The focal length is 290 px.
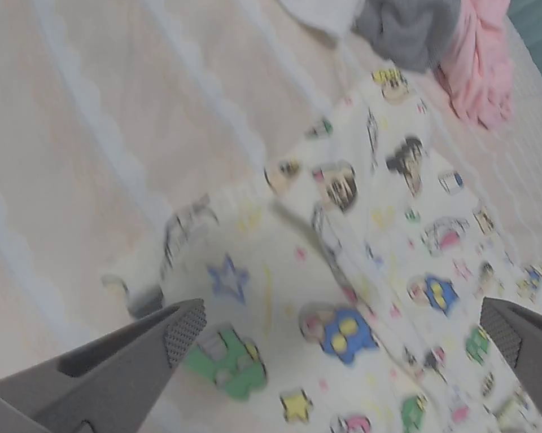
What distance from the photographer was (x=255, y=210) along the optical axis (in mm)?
199

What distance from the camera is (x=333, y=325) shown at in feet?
0.65

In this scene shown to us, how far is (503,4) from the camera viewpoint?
0.783 ft

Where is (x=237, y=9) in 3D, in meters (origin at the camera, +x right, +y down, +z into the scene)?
(-0.037, -0.172, 0.214)

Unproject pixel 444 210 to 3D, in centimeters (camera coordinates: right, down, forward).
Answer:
(17.5, -0.1, 26.6)

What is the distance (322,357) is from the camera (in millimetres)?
194

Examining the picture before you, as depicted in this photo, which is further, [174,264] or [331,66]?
[331,66]

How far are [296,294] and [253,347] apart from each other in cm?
4.2

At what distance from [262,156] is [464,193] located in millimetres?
230

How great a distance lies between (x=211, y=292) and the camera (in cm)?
17.7

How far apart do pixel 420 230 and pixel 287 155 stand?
0.476 feet

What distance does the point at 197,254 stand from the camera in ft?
0.59

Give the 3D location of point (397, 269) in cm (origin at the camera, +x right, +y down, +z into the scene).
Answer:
(10.5, 4.8, 23.5)

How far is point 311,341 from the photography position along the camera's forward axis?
0.19 m

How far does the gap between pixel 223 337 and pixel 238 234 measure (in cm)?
6.2

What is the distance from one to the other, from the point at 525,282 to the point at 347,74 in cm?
38.7

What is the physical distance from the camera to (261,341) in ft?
0.58

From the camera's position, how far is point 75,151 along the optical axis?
157 mm

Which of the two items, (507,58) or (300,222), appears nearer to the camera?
(300,222)

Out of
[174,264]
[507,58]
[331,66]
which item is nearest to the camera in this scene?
[174,264]

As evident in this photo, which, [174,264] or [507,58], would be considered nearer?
[174,264]

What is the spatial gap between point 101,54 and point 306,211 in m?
0.18

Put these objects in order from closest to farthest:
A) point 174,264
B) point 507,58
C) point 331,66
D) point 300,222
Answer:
point 174,264 < point 300,222 < point 331,66 < point 507,58
